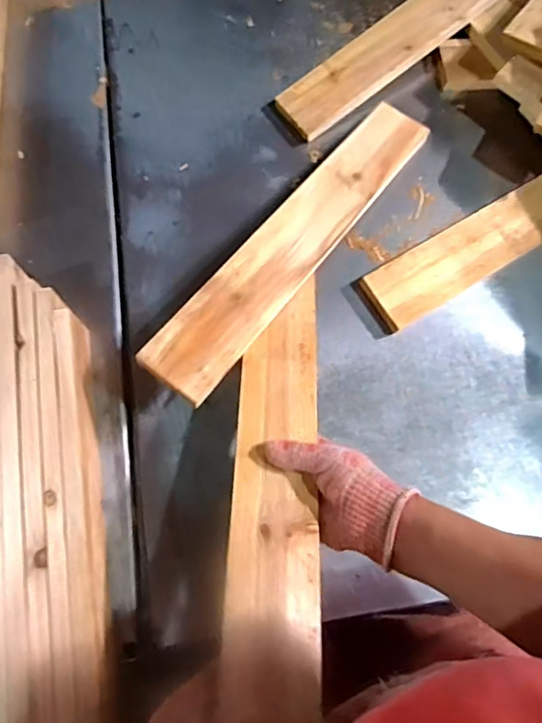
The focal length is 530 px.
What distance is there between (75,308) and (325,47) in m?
0.56

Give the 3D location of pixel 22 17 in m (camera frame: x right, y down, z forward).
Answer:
(-0.388, -0.536, 0.766)

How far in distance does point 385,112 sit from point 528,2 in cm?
26.3

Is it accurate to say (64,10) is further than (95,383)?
Yes

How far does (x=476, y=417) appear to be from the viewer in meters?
0.66

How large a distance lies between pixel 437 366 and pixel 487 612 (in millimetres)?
313

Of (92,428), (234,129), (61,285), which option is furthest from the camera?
(234,129)

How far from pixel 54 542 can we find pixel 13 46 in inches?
28.19

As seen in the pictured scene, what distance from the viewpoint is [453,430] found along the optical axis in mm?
650

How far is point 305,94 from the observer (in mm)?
732

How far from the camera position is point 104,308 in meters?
0.65

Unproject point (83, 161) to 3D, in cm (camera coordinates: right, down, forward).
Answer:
(-26.1, -27.9, 70.3)

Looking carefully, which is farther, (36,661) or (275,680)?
(36,661)

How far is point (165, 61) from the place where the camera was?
2.485 ft

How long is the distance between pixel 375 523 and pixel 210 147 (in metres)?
0.54

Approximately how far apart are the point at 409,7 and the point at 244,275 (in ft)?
1.75

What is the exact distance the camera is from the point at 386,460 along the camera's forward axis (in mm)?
636

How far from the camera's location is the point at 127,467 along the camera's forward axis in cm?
60.8

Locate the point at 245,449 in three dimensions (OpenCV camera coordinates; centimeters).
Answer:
(-2.6, 8.3, 51.5)

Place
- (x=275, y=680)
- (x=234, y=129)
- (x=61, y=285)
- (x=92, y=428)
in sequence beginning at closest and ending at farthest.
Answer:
(x=275, y=680) < (x=92, y=428) < (x=61, y=285) < (x=234, y=129)

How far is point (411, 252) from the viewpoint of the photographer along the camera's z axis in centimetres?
68.3

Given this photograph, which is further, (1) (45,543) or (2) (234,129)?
(2) (234,129)

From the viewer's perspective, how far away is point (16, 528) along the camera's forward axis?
50.5cm
